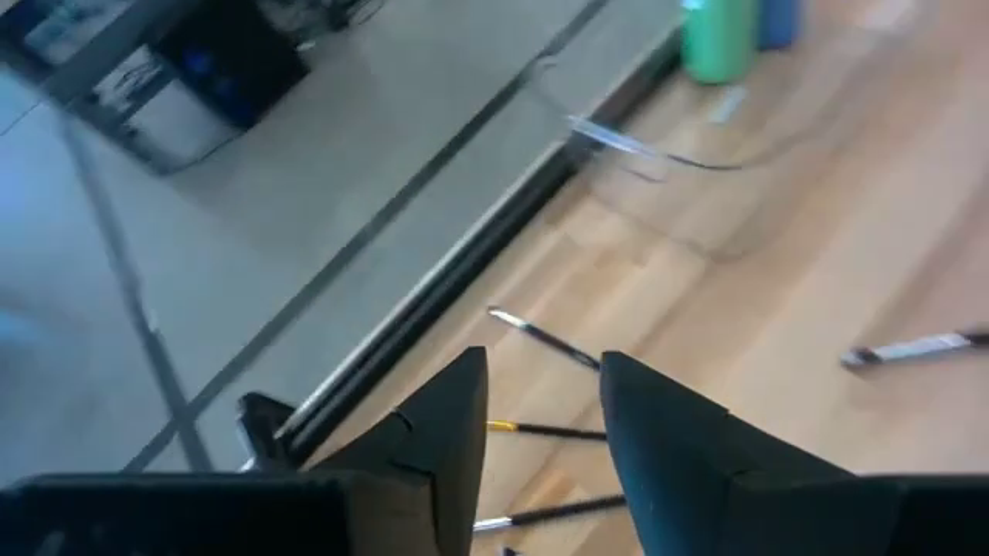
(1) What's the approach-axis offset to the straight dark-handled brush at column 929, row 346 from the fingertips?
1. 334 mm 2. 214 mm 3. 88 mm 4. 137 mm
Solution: 4.
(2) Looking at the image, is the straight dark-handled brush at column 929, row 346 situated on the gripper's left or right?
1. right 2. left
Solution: 1.
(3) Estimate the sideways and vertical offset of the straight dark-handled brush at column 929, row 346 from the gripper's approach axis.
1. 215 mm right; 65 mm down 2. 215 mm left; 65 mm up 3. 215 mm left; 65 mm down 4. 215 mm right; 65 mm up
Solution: 1.
